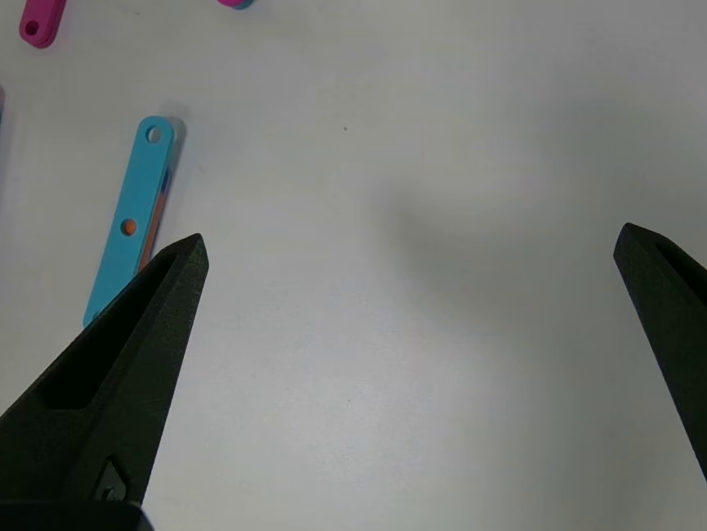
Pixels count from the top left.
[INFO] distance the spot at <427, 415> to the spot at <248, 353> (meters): 0.10
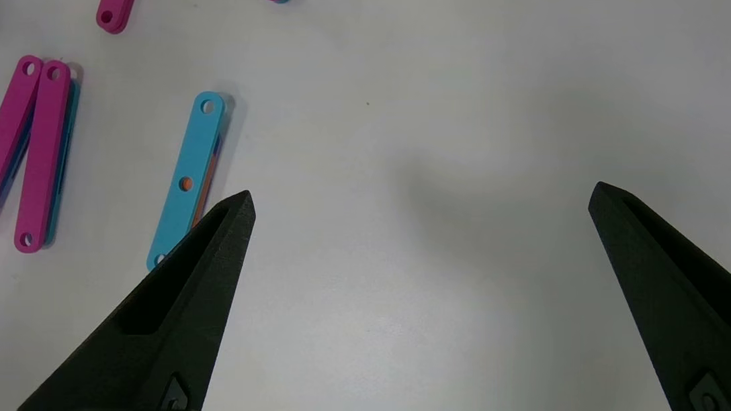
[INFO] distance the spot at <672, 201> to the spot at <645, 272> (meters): 0.18
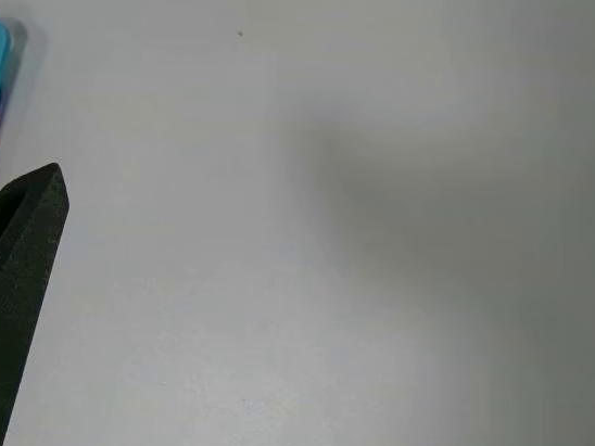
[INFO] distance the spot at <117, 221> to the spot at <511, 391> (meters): 0.16
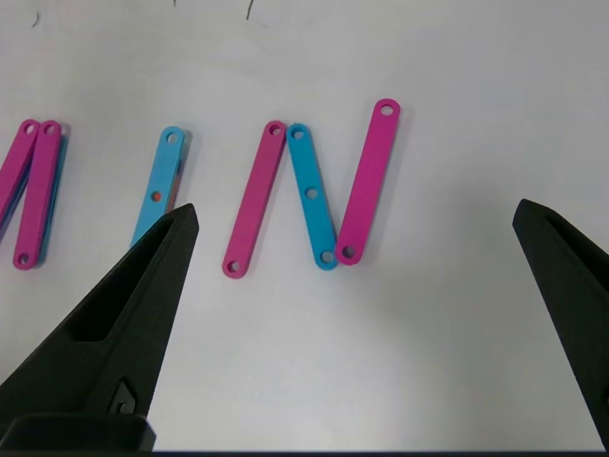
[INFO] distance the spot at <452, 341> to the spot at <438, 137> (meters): 0.15
